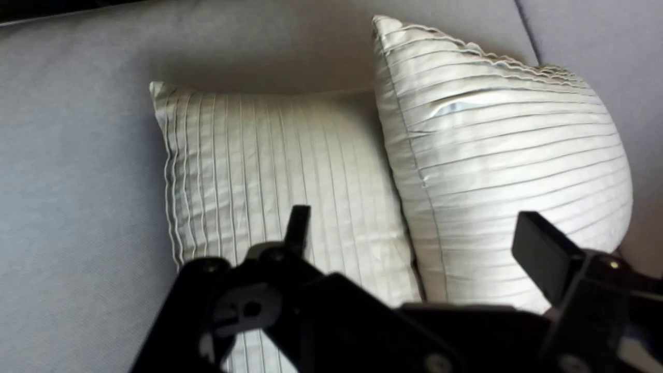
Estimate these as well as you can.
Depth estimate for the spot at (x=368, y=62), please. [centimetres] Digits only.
52.1
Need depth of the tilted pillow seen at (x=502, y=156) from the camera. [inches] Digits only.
12.1
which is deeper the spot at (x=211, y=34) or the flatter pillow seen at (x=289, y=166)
spot at (x=211, y=34)
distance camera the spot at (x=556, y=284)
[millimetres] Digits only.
130
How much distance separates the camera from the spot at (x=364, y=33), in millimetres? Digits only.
530
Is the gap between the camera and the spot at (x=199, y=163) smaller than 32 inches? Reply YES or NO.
YES
